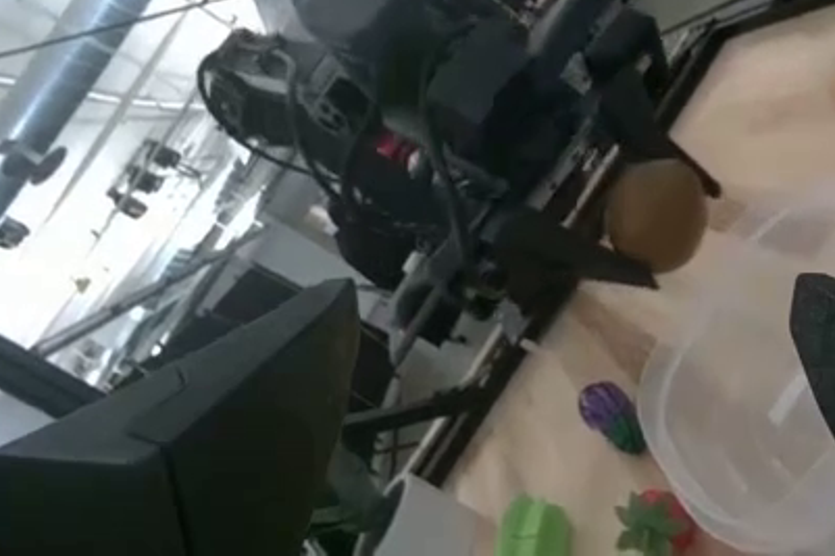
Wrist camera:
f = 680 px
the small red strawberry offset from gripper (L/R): 6.4 centimetres right
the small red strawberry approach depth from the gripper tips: 17.4 centimetres
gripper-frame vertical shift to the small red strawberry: 23.1 centimetres down
